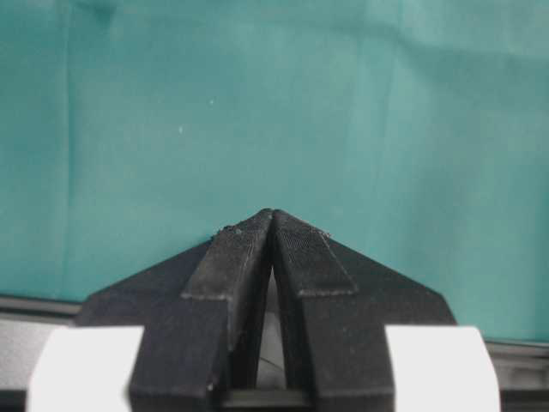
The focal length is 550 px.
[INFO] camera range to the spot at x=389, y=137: 364 millimeters
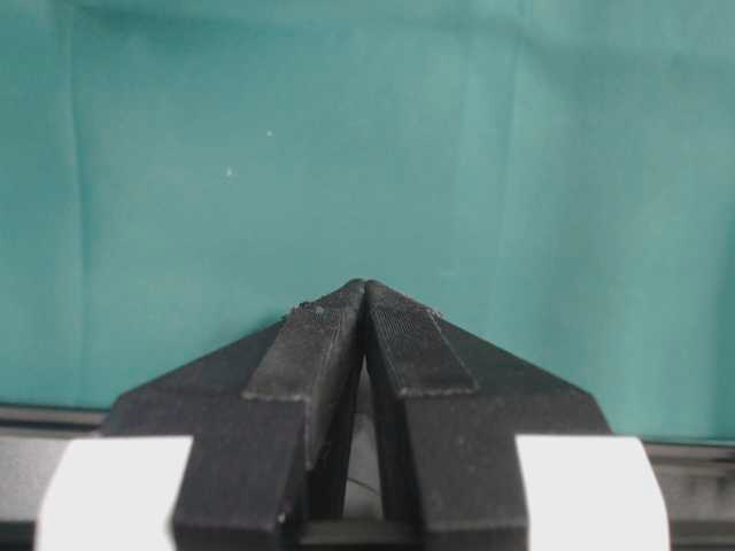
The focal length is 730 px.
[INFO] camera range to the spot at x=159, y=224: 437 millimeters
